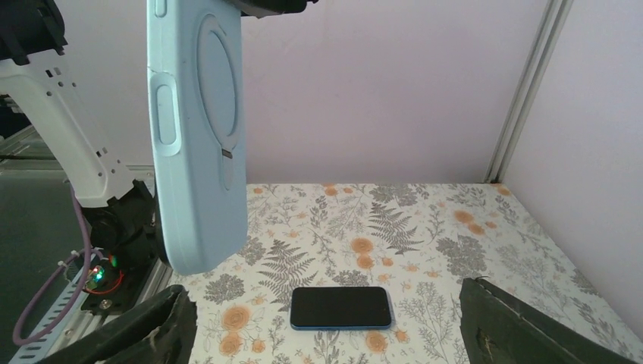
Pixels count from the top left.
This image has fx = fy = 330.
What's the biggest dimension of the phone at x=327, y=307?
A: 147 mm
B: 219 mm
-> A
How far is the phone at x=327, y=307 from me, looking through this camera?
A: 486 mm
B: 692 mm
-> A
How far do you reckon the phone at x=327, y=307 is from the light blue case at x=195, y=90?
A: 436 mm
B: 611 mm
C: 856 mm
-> A
